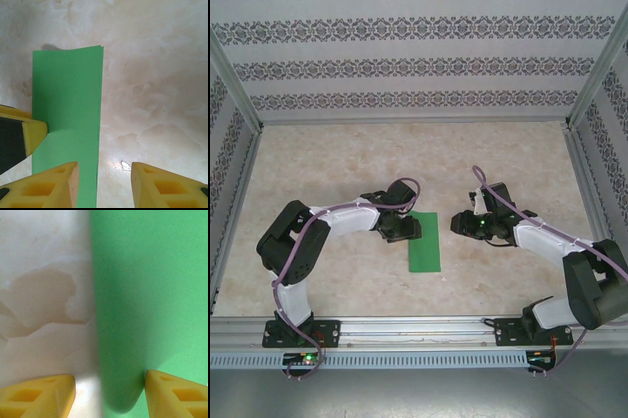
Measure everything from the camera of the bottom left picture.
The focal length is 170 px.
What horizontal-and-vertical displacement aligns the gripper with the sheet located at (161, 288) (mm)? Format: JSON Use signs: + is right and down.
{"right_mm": 27, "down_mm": -47}
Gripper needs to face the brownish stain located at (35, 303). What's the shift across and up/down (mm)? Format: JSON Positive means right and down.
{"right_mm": -29, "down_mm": -46}
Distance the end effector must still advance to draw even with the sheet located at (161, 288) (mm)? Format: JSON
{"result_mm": 14}
